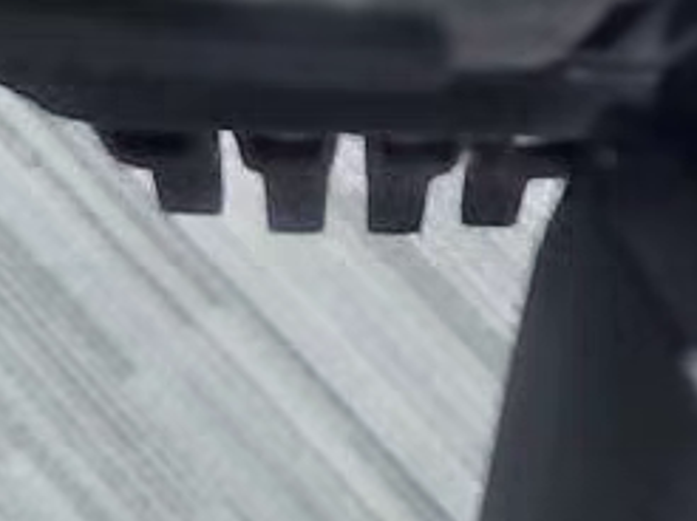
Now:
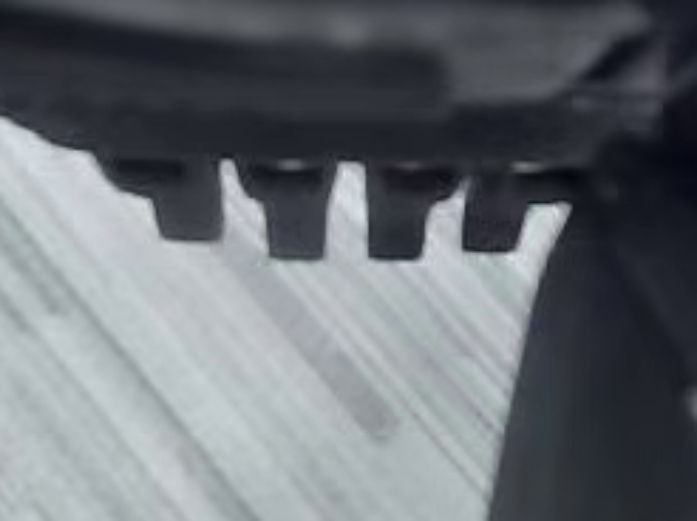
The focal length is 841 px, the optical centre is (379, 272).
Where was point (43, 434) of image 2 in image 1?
[223, 428]
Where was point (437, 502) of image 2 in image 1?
hidden
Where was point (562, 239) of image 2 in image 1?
on the gripper
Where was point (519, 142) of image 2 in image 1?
on the gripper
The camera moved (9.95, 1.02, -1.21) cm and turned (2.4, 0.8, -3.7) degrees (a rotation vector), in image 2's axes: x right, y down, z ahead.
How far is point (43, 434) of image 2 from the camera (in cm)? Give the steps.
Match in image 1: (223, 428)
Lens distortion: small
Corrected for the turn = (223, 428) rotated by (-2.4, -0.8, 3.7) degrees = (198, 454)
Parallax in x = 198 - 43 = 155 px
Pixels from centre = 198 - 379 = -181 px
Depth = (focal length * move right - pixels from centre * move ahead) / parallax = (841 * 9.95 - (-181) * (-1.21)) / 155 = (8367.95 - 219.01) / 155 = 8148.94 / 155 = 52.6 cm
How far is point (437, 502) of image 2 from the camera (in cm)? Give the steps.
Match in image 1: hidden, so can't triangulate
Estimated depth: about 61.7 cm
